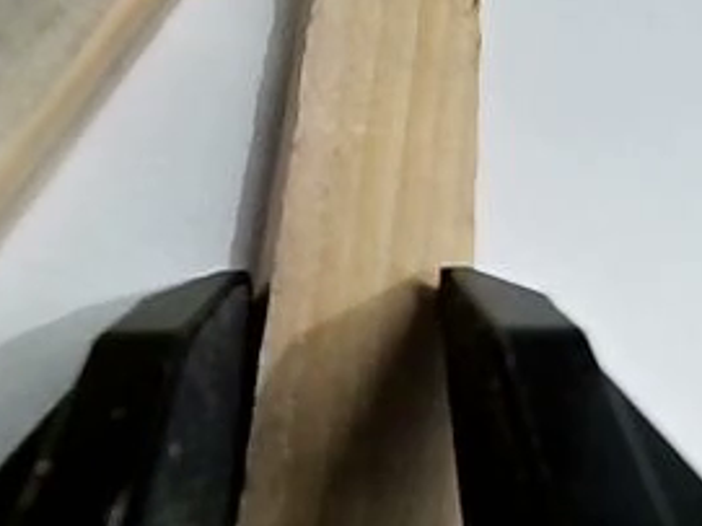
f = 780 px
- What distance separates the short stick located at (379, 45) from the camera?
- 4.7 inches.
- Find the distance between the spot at (402, 130) and the camera.
- 4.5 inches.
- From the camera, how far is the spot at (397, 216)?
- 4.2 inches.
- what is distance between the spot at (397, 216) and the short stick located at (379, 45)
- 1.2 inches.
- how far is it the spot at (402, 130) to the spot at (454, 115)
- 0.4 inches.
- distance from camera to the spot at (151, 112)?
- 4.8 inches.
- Tell me how far it is between the spot at (151, 112) and the spot at (358, 91).
- 1.3 inches.
